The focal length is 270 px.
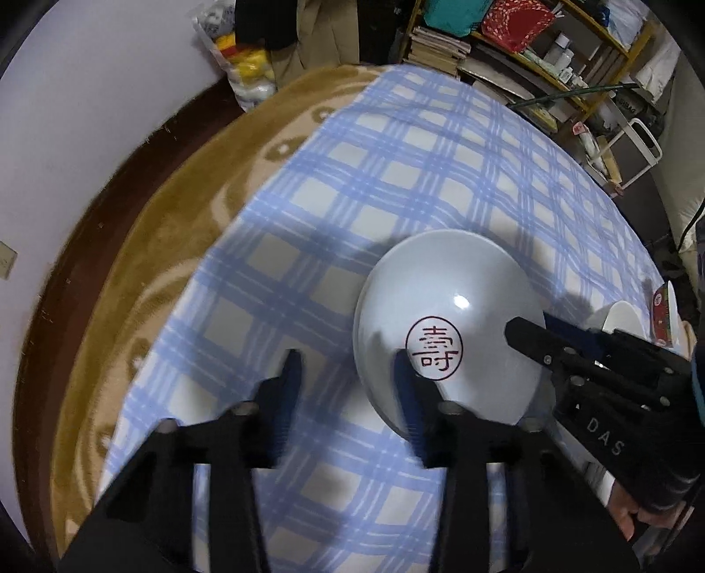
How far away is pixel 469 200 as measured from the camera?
20.5cm

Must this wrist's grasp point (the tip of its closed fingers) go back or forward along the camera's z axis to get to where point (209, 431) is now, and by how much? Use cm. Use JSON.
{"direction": "back", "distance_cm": 6.4}

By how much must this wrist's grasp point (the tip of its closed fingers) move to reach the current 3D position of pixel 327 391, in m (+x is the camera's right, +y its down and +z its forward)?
(-0.012, 0.025, 0.017)

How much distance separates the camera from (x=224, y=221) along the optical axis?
0.613ft

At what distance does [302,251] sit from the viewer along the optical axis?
0.181m

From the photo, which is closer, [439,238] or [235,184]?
[439,238]

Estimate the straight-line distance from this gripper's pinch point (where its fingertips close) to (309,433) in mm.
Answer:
54

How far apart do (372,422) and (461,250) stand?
111 millimetres

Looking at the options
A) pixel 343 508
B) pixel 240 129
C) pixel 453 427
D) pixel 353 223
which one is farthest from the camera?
pixel 240 129

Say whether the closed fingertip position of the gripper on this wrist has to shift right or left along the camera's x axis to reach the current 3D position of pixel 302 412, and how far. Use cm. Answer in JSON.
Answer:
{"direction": "left", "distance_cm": 2.6}

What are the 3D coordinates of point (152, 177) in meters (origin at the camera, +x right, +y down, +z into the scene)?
(-0.646, -0.360, 0.669)

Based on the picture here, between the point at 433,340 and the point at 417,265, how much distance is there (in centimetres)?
5.2

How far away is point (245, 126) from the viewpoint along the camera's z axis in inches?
11.40

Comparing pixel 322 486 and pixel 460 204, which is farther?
pixel 460 204

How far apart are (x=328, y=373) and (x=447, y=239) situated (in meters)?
0.100

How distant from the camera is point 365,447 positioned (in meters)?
0.140

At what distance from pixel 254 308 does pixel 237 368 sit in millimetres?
38

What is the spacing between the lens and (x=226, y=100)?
80.0 cm

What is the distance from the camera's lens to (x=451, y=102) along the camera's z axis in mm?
274

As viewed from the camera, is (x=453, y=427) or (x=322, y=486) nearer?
(x=453, y=427)

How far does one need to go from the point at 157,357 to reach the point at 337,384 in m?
0.121

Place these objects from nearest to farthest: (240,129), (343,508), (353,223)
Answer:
(343,508)
(353,223)
(240,129)

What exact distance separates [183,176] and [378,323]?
300mm

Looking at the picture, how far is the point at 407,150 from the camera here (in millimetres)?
221

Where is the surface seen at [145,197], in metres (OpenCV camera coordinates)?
(-0.641, -0.281, 0.647)

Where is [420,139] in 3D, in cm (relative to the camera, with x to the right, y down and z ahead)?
(6.9, -14.2, 22.8)

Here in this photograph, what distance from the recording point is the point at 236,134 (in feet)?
0.939
